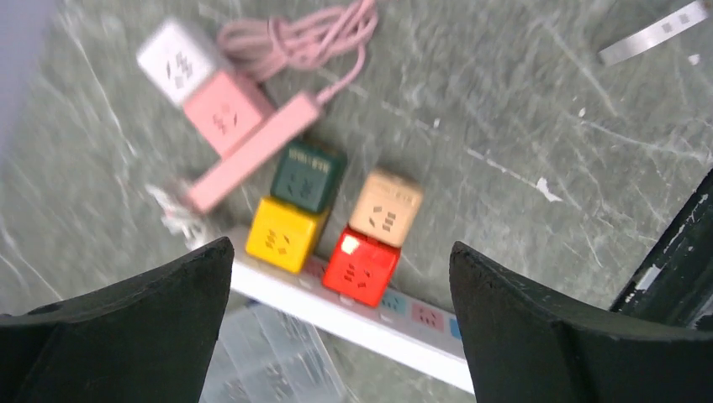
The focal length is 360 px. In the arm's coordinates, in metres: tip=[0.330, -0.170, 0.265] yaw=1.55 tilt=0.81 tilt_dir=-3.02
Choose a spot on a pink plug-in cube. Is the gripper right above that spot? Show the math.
Pink plug-in cube: pixel (229, 107)
Spot straight below the gripper: (380, 205)
Gap right in the image ≈ -0.142 m
Gap up in the image ≈ 0.091 m
Image right, in the arm's axes = (cos(yaw), sin(yaw)) = (cos(1.55), sin(1.55)) = (0.021, 1.000)
Image up, in the arm's axes = (-sin(yaw), cos(yaw)) = (-1.000, 0.021)
Move = gap right · image right + gap up · image up = -0.142 · (0.021, 1.000) + 0.091 · (-1.000, 0.021) = (-0.094, -0.140) m
Goal = tip + move = (0.330, -0.170) + (-0.094, -0.140) = (0.236, -0.310) m
Length of the move = √((-0.094)² + (-0.140)²) = 0.169 m
Lined up (within 0.02 m)? 0.169 ≥ 0.02, so no
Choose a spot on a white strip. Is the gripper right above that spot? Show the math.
White strip: pixel (625, 48)
Spot straight below the gripper: (380, 205)
Gap right in the image ≈ 0.228 m
Gap up in the image ≈ 0.153 m
Image right, in the arm's axes = (cos(yaw), sin(yaw)) = (cos(1.55), sin(1.55)) = (0.021, 1.000)
Image up, in the arm's axes = (-sin(yaw), cos(yaw)) = (-1.000, 0.021)
Move = gap right · image right + gap up · image up = 0.228 · (0.021, 1.000) + 0.153 · (-1.000, 0.021) = (-0.148, 0.231) m
Goal = tip + move = (0.330, -0.170) + (-0.148, 0.231) = (0.182, 0.061) m
Length of the move = √((-0.148)² + 0.231²) = 0.274 m
Lined up (within 0.02 m)? 0.274 ≥ 0.02, so no
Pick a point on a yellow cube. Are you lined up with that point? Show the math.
Yellow cube: pixel (286, 230)
Spot straight below the gripper: (380, 205)
Gap right in the image ≈ -0.088 m
Gap up in the image ≈ -0.025 m
Image right, in the arm's axes = (cos(yaw), sin(yaw)) = (cos(1.55), sin(1.55)) = (0.021, 1.000)
Image up, in the arm's axes = (-sin(yaw), cos(yaw)) = (-1.000, 0.021)
Move = gap right · image right + gap up · image up = -0.088 · (0.021, 1.000) + (-0.025) · (-1.000, 0.021) = (0.023, -0.089) m
Goal = tip + move = (0.330, -0.170) + (0.023, -0.089) = (0.353, -0.259) m
Length of the move = √(0.023² + (-0.089)²) = 0.092 m
Lined up (within 0.02 m)? 0.092 ≥ 0.02, so no
